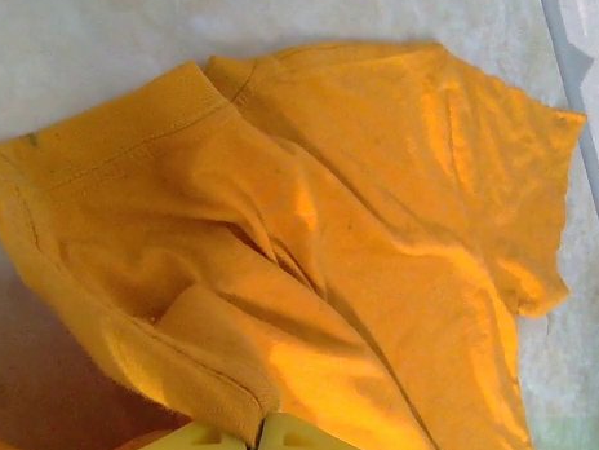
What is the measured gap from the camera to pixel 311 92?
253mm

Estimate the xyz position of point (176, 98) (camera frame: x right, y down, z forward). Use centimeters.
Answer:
(-4.9, -5.0, 20.1)

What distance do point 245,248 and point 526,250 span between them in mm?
254

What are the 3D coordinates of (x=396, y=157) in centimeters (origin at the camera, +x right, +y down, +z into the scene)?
(5.4, -3.8, 29.7)

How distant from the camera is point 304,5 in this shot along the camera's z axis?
0.26 m

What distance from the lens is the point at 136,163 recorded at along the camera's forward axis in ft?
0.64

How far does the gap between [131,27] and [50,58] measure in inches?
1.40

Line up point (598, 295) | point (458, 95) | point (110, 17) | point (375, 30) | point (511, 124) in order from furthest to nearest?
point (598, 295), point (511, 124), point (458, 95), point (375, 30), point (110, 17)

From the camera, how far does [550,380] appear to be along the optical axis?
17.41 inches

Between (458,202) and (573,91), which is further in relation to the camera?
(573,91)

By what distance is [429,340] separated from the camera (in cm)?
32.6

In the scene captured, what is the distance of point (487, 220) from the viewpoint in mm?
360

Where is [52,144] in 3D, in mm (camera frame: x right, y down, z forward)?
(-90, -30, 180)

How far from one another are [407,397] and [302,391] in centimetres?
10.1

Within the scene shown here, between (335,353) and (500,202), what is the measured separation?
7.55 inches

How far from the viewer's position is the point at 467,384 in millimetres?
353

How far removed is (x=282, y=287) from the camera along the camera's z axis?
0.23 metres

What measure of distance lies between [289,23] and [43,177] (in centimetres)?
14.1

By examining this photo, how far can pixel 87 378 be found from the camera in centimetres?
19.2

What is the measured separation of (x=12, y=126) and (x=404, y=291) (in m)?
0.23

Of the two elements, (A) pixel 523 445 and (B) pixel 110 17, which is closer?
(B) pixel 110 17

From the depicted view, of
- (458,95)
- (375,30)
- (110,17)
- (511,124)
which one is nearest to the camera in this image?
(110,17)
